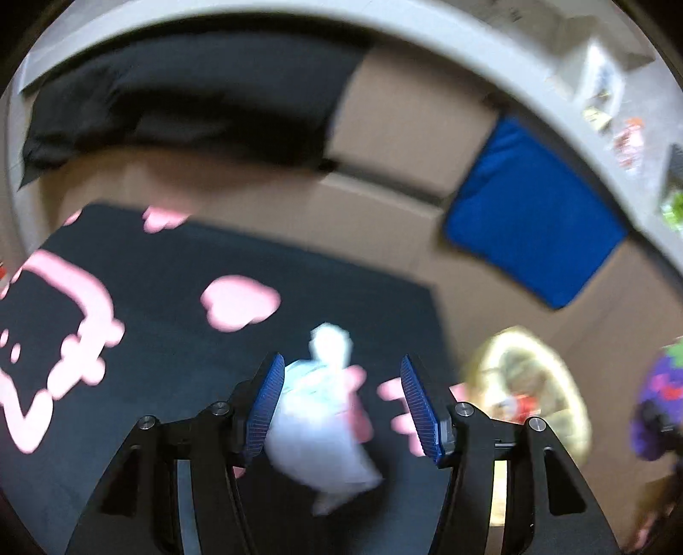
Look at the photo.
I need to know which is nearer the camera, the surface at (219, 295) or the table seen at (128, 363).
the table seen at (128, 363)

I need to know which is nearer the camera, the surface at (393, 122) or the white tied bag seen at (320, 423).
the white tied bag seen at (320, 423)

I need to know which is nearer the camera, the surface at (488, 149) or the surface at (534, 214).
the surface at (488, 149)

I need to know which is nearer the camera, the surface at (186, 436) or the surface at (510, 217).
the surface at (186, 436)

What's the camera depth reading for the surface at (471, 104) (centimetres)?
~21.5 centimeters

